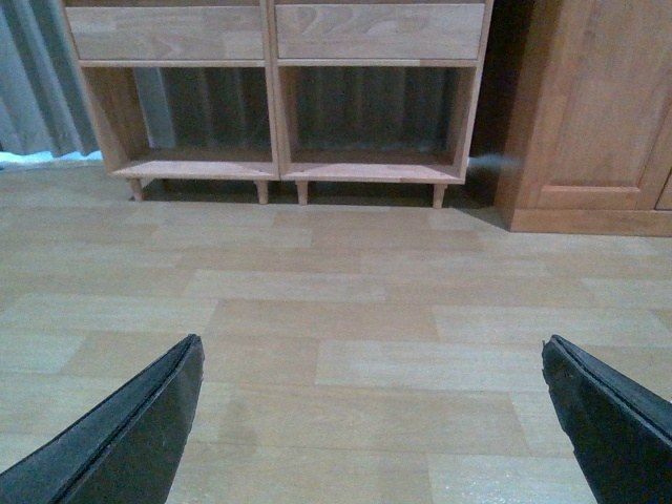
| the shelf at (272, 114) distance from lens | 126.0 centimeters. |
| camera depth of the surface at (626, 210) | 119.2 centimeters. |
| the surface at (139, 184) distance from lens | 141.0 centimeters. |
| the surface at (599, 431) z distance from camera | 8.2 centimeters. |
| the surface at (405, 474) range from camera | 60.9 centimeters. |
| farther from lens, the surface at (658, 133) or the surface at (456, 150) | The surface at (456, 150). |
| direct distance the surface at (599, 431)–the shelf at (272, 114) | 128.9 centimeters. |
